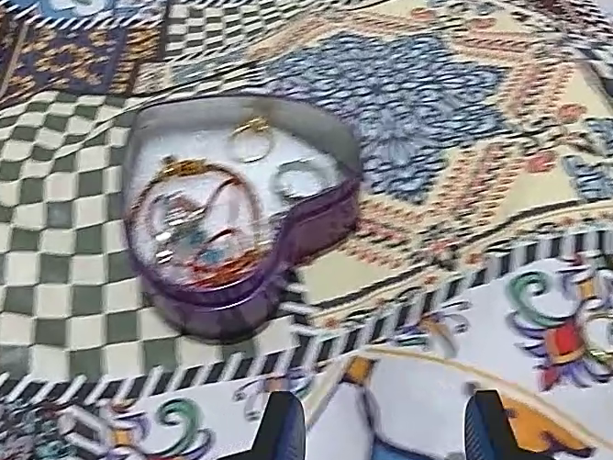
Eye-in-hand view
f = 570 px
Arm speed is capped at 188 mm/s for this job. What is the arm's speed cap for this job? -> 188 mm/s
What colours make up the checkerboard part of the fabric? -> Grey-green and cream
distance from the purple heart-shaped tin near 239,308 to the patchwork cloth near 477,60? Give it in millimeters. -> approximately 196 mm
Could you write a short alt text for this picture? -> An open heart-shaped container of jewellery rests on a colourful patterned cloth in front of a gripper.
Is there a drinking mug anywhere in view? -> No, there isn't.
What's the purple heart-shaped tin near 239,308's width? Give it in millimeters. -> approximately 95 mm
